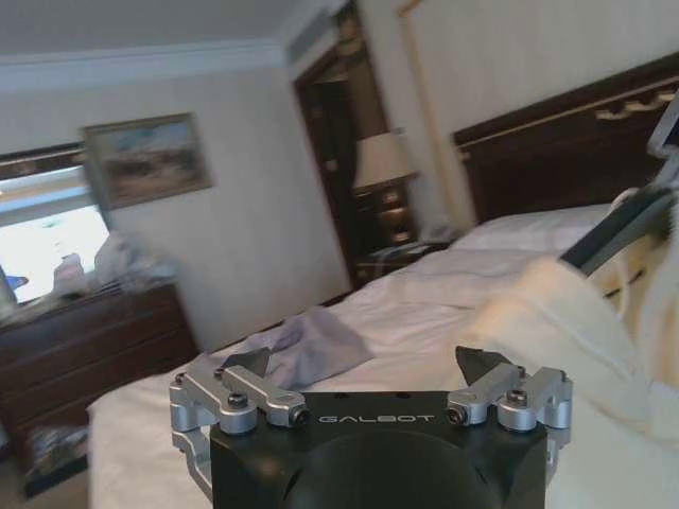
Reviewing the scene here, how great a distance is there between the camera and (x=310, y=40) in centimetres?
336.8

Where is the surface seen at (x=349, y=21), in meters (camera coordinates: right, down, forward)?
(0.058, -1.651, 2.881)

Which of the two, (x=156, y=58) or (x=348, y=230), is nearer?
(x=156, y=58)

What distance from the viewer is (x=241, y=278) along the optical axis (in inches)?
141.41

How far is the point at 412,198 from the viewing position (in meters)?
2.976

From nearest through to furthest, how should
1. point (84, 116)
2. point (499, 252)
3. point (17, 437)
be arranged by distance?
point (499, 252) < point (17, 437) < point (84, 116)

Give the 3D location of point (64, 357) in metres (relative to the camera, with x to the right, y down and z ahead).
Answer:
(-1.680, 0.595, 2.518)

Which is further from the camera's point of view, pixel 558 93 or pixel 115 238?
pixel 115 238

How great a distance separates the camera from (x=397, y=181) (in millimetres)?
2693

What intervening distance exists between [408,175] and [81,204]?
2301 mm

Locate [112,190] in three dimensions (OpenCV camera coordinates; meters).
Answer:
(-1.695, -0.517, 3.091)

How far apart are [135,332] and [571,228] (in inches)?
101.16

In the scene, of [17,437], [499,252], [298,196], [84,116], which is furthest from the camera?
[298,196]

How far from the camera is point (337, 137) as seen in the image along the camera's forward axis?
387.3 centimetres

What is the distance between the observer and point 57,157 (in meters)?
2.876

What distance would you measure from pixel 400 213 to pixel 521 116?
951mm

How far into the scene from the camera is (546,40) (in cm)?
189.1

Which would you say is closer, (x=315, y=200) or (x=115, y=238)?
(x=115, y=238)

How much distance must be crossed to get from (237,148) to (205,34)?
0.900 meters

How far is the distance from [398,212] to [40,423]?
2.517 m

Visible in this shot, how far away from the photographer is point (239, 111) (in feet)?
11.808

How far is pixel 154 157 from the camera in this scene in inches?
127.60

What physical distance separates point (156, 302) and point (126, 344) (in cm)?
31.5
